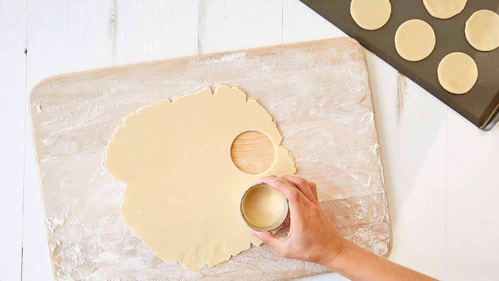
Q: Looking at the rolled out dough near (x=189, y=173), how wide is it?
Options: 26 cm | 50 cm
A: 26 cm
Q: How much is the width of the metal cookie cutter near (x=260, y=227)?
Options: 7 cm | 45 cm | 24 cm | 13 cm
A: 7 cm
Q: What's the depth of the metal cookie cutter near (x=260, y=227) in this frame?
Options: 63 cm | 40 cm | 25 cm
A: 63 cm
